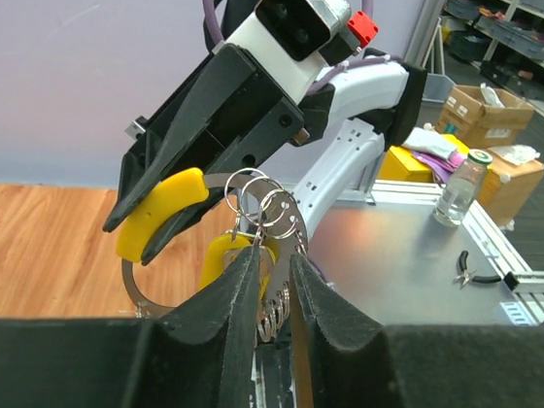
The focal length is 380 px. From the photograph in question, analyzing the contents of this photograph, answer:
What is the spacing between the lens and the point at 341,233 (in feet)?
2.525

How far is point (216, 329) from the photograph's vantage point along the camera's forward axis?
69mm

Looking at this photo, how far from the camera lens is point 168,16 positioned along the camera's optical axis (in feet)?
2.082

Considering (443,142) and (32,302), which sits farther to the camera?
(443,142)

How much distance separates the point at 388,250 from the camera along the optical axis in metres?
0.751

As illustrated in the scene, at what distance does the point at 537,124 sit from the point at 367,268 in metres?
4.138

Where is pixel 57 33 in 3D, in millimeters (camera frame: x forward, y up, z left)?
(634, 286, 360)

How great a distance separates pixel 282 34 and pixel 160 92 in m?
0.546

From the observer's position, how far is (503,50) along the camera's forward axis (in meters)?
4.682

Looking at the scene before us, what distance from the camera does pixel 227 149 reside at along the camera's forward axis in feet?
0.722

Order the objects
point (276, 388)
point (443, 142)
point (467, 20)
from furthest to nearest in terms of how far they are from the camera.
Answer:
point (467, 20), point (443, 142), point (276, 388)

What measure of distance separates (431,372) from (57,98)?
81.4 cm

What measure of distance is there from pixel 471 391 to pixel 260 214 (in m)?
0.140

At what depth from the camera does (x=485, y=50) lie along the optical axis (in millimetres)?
4772

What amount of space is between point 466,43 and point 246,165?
18.222ft

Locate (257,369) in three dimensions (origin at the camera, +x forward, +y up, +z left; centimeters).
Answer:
(52.0, -22.9, 2.0)

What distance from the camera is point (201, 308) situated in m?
0.084

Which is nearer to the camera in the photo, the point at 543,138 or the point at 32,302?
the point at 32,302

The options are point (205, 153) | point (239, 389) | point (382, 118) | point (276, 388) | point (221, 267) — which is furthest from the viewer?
point (382, 118)

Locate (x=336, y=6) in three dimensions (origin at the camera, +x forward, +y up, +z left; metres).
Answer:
(0.203, 0.106, -0.035)

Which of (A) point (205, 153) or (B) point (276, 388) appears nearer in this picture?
(A) point (205, 153)

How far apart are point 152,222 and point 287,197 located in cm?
7.5

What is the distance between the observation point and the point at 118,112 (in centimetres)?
73.1
